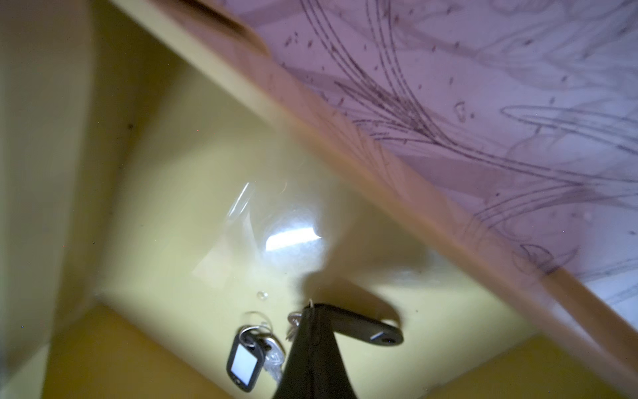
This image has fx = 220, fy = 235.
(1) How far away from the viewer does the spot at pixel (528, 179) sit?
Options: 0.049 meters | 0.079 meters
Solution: 0.079 meters
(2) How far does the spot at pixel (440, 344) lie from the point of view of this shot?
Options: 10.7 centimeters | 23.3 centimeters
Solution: 10.7 centimeters
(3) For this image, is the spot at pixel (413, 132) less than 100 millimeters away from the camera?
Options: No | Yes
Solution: Yes
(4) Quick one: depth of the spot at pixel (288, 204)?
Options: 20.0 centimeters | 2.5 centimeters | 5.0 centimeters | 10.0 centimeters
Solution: 10.0 centimeters
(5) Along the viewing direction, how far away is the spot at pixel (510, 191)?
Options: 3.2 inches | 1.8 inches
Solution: 3.2 inches
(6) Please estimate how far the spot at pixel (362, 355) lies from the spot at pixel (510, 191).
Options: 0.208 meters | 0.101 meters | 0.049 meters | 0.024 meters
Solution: 0.101 meters
